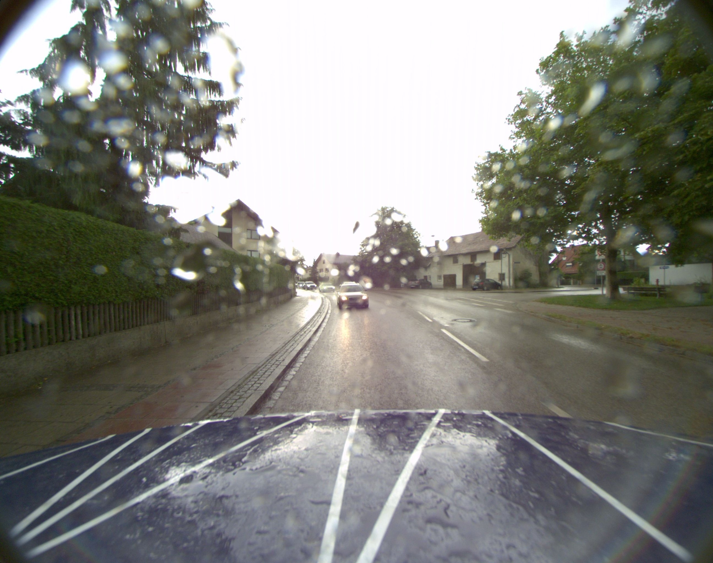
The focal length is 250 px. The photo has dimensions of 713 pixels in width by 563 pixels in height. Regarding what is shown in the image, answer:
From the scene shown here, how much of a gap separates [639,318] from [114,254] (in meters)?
14.6

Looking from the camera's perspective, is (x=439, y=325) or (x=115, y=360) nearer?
(x=115, y=360)

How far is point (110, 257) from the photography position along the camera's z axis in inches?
179

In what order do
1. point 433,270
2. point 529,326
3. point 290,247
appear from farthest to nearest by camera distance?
point 433,270 → point 290,247 → point 529,326

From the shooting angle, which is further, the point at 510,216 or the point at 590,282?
the point at 590,282

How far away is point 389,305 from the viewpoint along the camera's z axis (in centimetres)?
1624

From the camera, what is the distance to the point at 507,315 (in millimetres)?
10273

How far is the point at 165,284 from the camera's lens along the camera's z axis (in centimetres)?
587

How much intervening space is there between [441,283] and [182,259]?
38.7m

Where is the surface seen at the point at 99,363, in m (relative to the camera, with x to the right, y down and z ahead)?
(-4.46, 1.36, 4.32)

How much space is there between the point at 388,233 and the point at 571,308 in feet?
104

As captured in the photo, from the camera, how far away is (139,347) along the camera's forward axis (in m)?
5.10

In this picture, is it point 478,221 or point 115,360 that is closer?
point 115,360

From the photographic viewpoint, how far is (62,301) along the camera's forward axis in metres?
3.80

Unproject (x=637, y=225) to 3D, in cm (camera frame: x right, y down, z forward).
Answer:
(881, -186, 790)

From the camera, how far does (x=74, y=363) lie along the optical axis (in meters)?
3.95

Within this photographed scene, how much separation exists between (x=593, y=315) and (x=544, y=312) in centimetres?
150

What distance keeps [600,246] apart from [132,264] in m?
20.8

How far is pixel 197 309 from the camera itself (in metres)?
7.14

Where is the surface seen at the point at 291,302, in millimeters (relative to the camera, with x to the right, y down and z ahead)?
(-4943, 1349, 18684)

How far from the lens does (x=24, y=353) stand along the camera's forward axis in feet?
11.2

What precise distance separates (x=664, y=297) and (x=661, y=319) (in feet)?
39.2

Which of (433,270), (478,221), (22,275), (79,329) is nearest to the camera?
(22,275)
